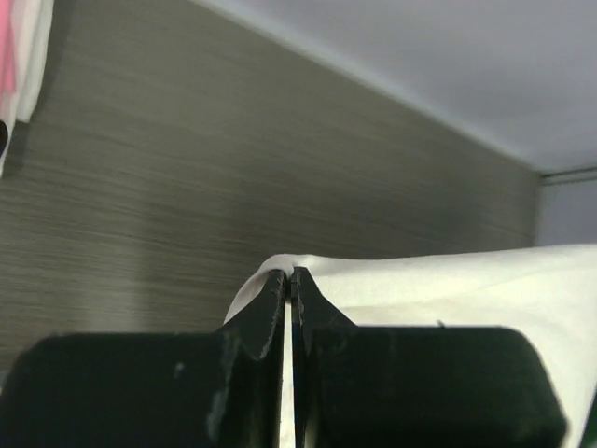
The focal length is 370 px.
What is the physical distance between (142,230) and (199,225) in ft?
0.188

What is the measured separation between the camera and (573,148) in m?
0.666

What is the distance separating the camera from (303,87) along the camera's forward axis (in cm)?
46.0

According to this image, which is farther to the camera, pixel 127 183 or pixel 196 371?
pixel 127 183

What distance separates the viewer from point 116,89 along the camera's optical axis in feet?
1.164

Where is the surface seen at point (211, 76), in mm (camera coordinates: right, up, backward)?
(-97, 166, -402)

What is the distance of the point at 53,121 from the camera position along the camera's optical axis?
32.9 centimetres

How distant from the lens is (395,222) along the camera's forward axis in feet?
1.754

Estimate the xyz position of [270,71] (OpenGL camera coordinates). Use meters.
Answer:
(-0.035, 0.185, -0.438)

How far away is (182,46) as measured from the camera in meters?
0.387

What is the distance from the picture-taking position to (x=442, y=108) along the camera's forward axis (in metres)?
0.585

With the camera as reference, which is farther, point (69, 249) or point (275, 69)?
point (275, 69)

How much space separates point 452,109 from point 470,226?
0.196 metres

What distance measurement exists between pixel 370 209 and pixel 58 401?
0.497m

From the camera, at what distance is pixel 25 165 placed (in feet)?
1.046

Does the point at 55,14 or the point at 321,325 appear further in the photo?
the point at 55,14

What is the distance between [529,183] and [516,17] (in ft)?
1.412

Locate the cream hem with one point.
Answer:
(421,289)
